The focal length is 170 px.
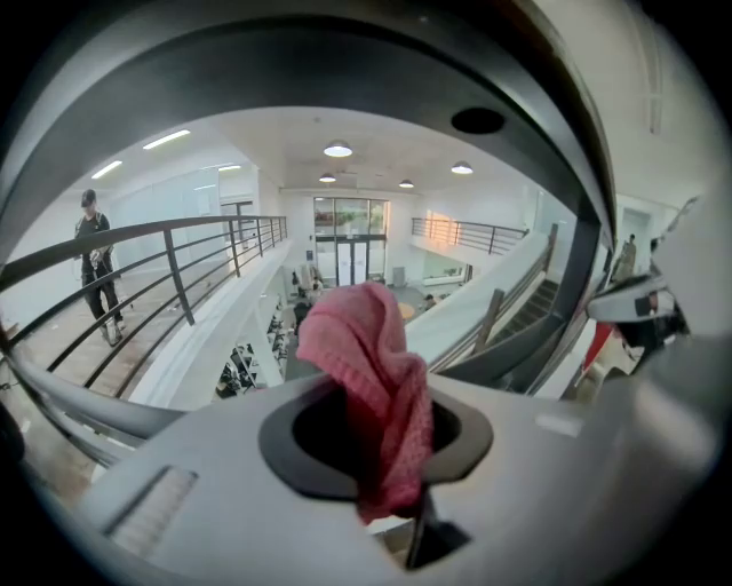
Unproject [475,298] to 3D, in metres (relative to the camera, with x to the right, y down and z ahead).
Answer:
(1.631, 0.192, 2.389)

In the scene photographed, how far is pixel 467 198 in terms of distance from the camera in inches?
199.49

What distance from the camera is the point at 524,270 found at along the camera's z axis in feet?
8.823

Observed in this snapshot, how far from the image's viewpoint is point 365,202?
295.41 inches

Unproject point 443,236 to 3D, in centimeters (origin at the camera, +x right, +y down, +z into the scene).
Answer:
(296.2, -196.4, 639.8)

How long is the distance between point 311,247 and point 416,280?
595.8cm

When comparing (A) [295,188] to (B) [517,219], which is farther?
(A) [295,188]

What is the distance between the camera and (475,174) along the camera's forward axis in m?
4.331

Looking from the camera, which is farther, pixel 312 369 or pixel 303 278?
pixel 303 278

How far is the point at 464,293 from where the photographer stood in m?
2.270

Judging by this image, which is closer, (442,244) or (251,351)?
(251,351)

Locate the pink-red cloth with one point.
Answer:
(368, 370)

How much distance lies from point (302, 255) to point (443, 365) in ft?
21.998

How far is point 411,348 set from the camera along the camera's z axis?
229.3cm

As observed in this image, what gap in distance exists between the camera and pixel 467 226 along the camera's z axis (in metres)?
5.185

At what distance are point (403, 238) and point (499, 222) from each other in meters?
4.824

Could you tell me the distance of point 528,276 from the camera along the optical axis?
2.781 meters

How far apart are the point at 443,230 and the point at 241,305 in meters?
6.795
